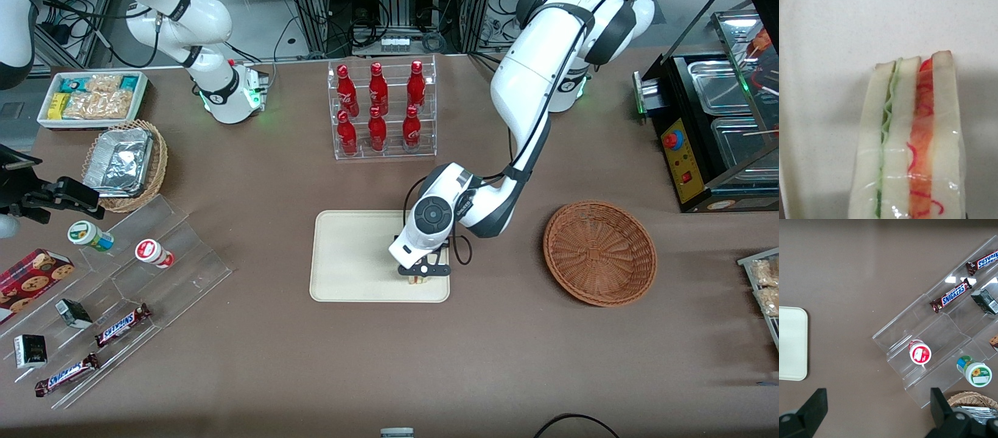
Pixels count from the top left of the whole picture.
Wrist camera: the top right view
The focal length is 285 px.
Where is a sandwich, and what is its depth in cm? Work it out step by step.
Position in the image: (908, 196)
Opposite edges: (853, 177), (963, 178)
Span in the image = √((963 − 853)² + (178 − 177)²) = 110 px
True span ≈ 4.6 cm
Depth = focal length × true span / span in the image = 285 × 4.6 / 110 = 11.9 cm
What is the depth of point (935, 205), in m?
0.110
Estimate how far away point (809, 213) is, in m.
0.195
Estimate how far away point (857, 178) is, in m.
0.118
